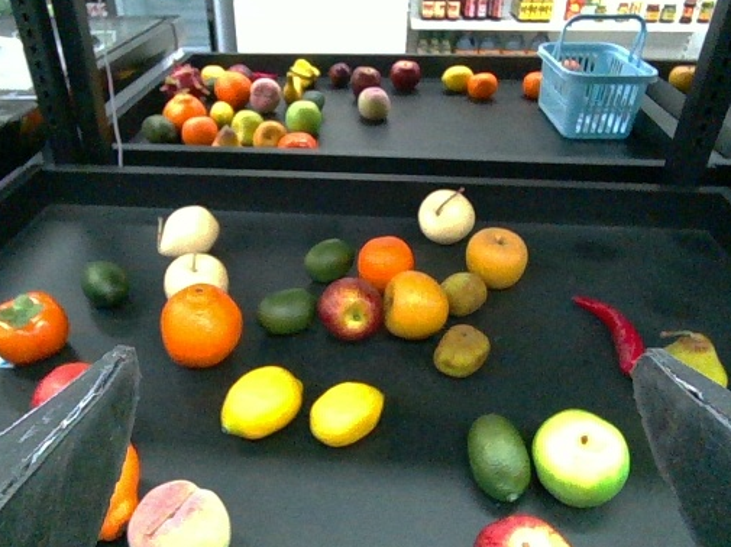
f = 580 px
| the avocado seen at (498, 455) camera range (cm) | 55 |
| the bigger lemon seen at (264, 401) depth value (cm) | 60 |
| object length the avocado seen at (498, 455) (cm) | 8 |
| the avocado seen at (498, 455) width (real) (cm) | 6 |
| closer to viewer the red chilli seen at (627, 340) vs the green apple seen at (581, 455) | green apple |
